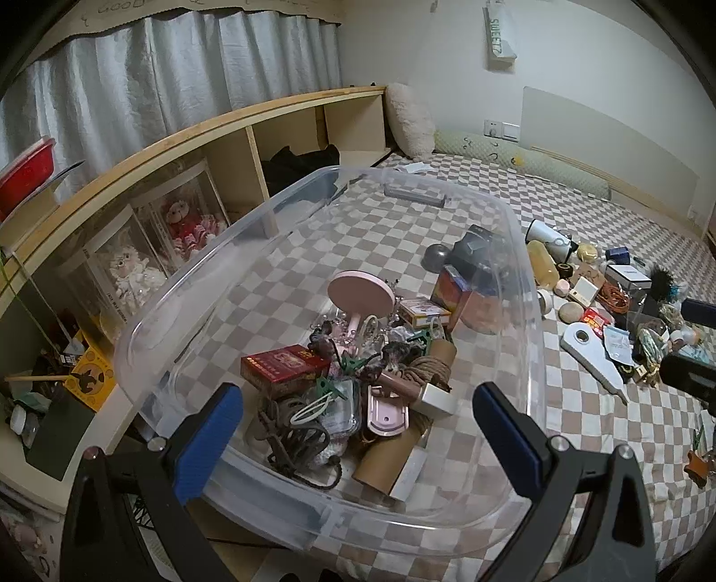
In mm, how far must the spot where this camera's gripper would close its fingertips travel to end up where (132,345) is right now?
154

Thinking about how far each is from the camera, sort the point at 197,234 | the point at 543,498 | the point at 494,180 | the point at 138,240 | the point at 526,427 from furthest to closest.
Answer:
the point at 494,180, the point at 197,234, the point at 138,240, the point at 526,427, the point at 543,498

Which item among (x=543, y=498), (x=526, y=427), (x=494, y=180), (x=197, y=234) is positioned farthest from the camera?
(x=494, y=180)

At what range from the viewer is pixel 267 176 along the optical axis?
574 millimetres

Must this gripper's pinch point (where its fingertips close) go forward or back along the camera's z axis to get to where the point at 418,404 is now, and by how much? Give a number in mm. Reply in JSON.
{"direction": "forward", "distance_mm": 121}

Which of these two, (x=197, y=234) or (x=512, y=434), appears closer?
(x=512, y=434)

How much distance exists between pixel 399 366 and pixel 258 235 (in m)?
0.211

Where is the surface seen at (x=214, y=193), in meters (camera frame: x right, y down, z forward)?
(-0.270, -0.216, 0.446)

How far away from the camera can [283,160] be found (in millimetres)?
632

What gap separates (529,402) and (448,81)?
4.494ft

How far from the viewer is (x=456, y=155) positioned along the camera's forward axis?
1019 mm

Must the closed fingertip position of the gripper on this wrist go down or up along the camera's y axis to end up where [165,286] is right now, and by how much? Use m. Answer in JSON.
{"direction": "up", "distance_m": 0.050}

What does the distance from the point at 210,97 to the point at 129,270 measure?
0.550m

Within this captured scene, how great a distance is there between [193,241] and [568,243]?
816 millimetres

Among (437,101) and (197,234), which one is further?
(437,101)

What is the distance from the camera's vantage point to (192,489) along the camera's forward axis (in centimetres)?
6.2

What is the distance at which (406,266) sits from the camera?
523 mm

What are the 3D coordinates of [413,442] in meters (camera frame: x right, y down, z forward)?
(0.061, 0.143, 0.259)

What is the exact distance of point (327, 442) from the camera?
0.768 ft

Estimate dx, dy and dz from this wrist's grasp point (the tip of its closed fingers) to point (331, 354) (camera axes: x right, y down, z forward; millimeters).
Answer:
(-28, 24, 196)

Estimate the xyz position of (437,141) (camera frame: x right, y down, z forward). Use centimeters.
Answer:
(36.5, -73.1, 102.1)

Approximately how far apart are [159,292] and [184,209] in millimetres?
399

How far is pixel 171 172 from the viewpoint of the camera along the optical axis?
346 mm

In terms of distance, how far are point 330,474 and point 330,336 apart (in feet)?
0.523

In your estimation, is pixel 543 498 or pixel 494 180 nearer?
pixel 543 498

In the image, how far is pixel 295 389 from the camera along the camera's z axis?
27.4 centimetres

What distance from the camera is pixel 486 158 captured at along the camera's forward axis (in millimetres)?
968
